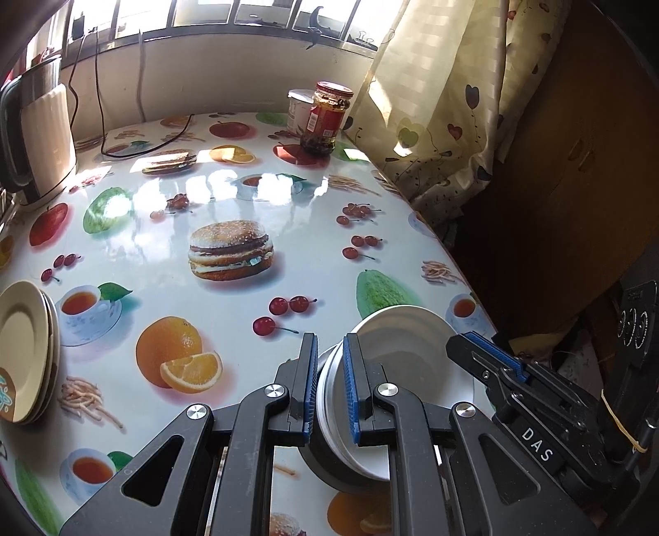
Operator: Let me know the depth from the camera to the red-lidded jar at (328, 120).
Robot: 14.4 inches
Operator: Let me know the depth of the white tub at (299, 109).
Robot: 16.0 inches
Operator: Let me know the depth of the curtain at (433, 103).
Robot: 16.9 inches
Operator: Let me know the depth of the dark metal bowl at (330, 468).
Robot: 5.2 inches
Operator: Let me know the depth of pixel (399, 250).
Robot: 13.1 inches
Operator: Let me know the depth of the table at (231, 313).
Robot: 8.5 inches
